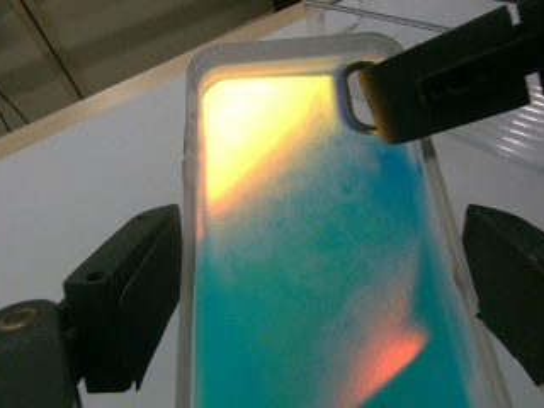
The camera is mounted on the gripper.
Camera-to-phone case at (306,255) range?
Options: 170 millimeters | 343 millimeters | 84 millimeters | 692 millimeters
84 millimeters
Distance between pixel (439,369) and the phone case at (306,255) please
Options: 36 millimeters | 18 millimeters | 9 millimeters
36 millimeters
What's the camera depth reading for pixel (339,317)?
Options: 188 millimeters | 51 millimeters | 78 millimeters | 121 millimeters
78 millimeters
Camera-to-pixel (233,53) range?
Options: 217 millimeters | 109 millimeters
109 millimeters
How far is pixel (209,181) located from pixel (141,245)?
Options: 25 millimeters | 13 millimeters
25 millimeters
Tell me the distance from the viewpoint to pixel (209,181).
Options: 93 millimeters | 182 millimeters
93 millimeters
Work out how far pixel (233,53) is from pixel (255,182).
Options: 15 millimeters | 43 millimeters | 21 millimeters | 30 millimeters
43 millimeters
